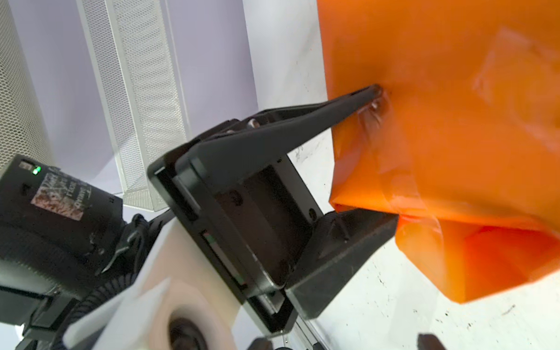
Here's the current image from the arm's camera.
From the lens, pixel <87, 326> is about 11 cm away.
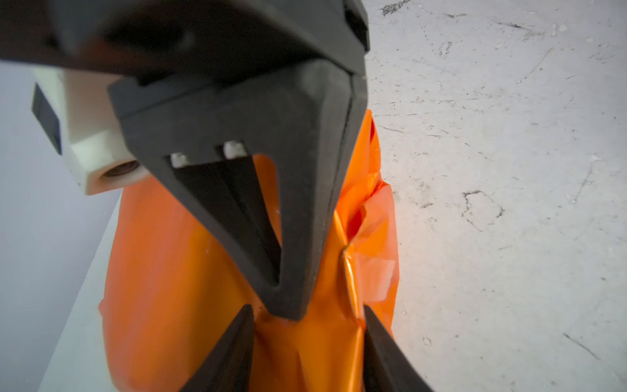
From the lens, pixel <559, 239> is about 12 cm away.
